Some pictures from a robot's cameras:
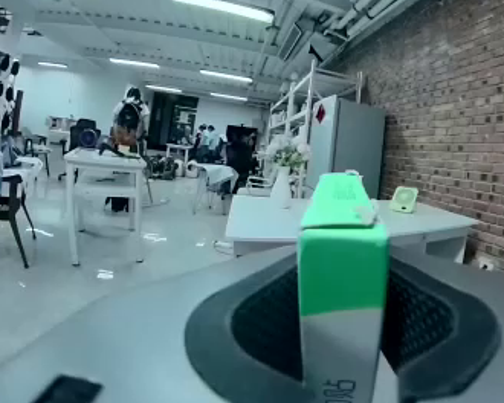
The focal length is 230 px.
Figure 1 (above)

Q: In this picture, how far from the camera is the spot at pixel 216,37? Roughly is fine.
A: 3.5m
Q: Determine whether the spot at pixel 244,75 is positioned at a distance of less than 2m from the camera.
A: no
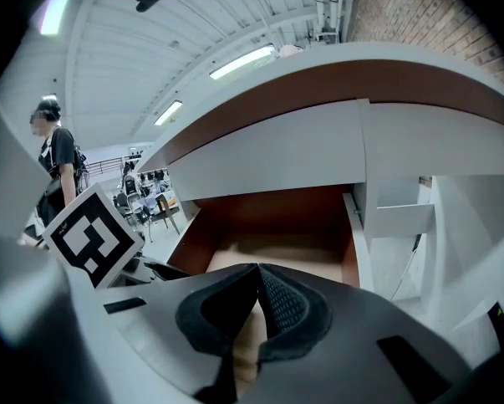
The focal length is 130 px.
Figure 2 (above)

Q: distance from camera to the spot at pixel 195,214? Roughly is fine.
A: 0.3m
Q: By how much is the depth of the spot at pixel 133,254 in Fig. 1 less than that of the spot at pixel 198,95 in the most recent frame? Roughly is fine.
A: 0.4m
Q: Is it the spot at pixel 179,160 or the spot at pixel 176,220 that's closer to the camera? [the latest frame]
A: the spot at pixel 179,160
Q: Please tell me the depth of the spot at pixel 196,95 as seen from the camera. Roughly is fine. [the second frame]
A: 2.5m
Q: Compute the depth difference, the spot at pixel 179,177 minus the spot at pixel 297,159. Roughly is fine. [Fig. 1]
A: 4.8m
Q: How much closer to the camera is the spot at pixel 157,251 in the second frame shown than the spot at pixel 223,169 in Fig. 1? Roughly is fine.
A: 1.6m
